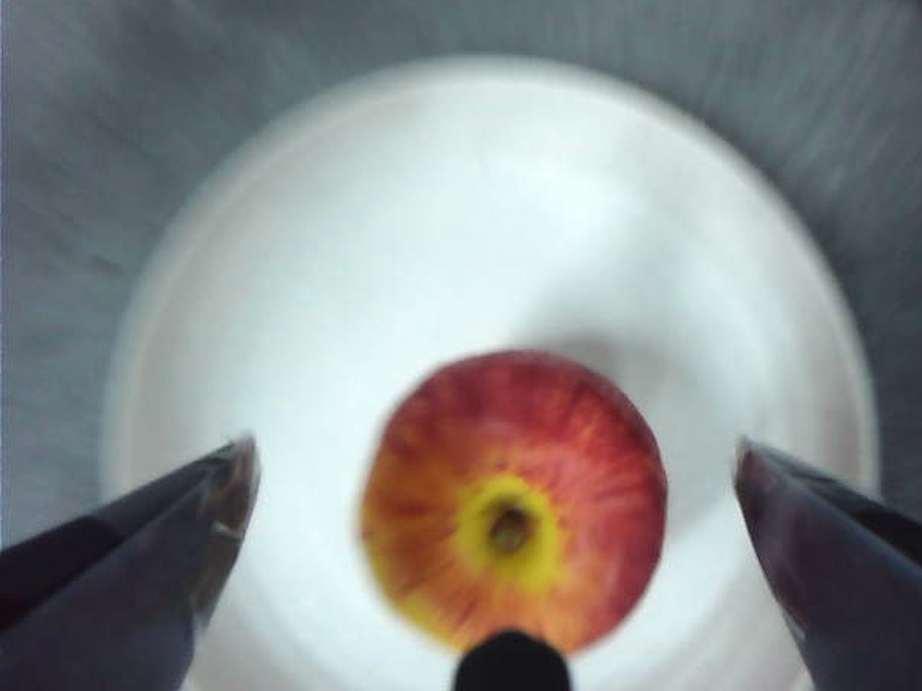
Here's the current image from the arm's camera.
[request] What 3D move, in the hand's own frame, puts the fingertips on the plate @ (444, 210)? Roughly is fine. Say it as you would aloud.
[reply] Left by two centimetres, up by three centimetres, forward by nine centimetres
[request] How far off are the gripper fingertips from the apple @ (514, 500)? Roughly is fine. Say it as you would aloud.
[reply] One centimetre
